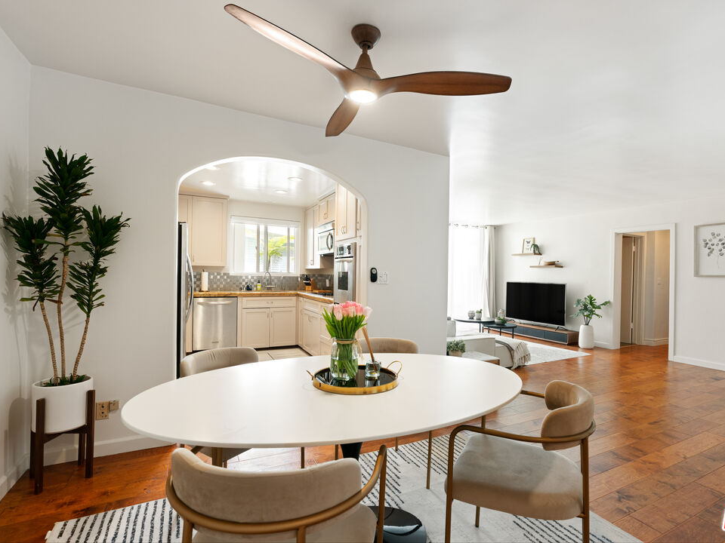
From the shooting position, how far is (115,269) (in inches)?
100

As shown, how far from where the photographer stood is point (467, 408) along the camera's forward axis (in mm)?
1332

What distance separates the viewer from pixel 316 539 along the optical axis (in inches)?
43.4

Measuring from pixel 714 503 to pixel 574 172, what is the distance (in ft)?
10.7

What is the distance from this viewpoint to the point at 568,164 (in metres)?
3.88

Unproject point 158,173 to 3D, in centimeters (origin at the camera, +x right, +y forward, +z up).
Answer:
(-140, 266, 68)

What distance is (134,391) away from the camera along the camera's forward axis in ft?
8.53

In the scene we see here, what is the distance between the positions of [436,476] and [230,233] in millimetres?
5238

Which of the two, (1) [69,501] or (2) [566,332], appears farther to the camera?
(2) [566,332]

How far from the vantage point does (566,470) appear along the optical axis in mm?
1444

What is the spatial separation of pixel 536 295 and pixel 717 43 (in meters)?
6.35

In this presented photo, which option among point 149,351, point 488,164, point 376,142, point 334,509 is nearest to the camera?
point 334,509

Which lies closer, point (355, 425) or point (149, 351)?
point (355, 425)

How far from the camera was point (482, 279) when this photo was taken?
8.80 metres

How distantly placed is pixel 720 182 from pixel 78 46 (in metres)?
6.30

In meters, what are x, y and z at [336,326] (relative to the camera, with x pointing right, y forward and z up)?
(-0.11, 1.59, -0.23)

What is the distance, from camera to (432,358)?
6.98 feet

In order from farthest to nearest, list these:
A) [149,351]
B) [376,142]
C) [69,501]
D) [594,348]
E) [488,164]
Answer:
[594,348], [488,164], [376,142], [149,351], [69,501]

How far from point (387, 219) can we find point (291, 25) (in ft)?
6.13

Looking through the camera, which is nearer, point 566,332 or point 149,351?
point 149,351

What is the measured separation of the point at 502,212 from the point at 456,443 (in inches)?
209

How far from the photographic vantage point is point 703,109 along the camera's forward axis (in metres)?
2.52

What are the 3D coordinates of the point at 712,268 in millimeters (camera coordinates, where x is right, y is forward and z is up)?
(4890, 5078, 47)
